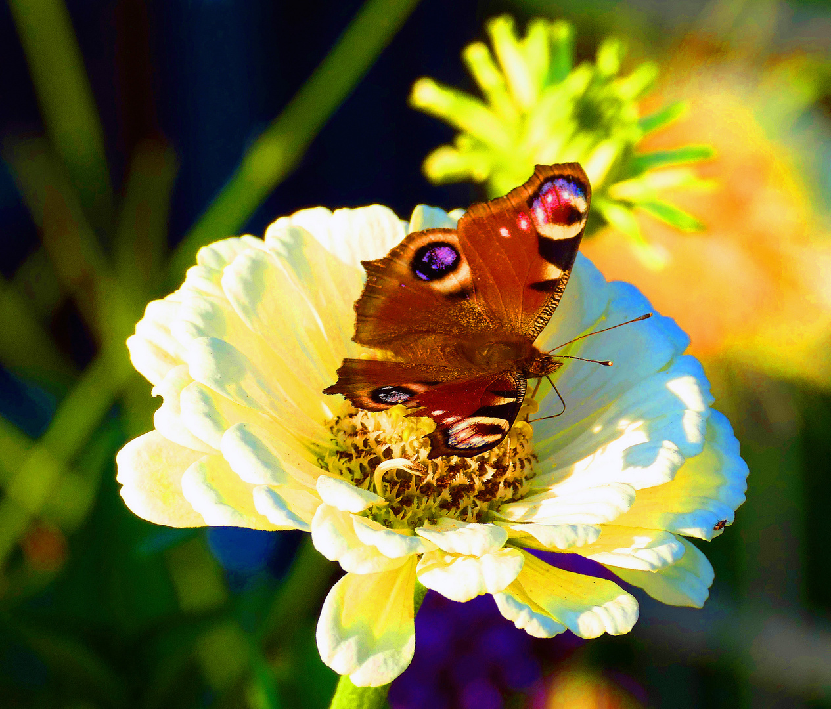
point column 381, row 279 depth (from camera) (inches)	7
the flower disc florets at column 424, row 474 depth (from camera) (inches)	7
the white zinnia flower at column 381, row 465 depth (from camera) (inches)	7
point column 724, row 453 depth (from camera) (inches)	7
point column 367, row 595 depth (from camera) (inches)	7
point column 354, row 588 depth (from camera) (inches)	7
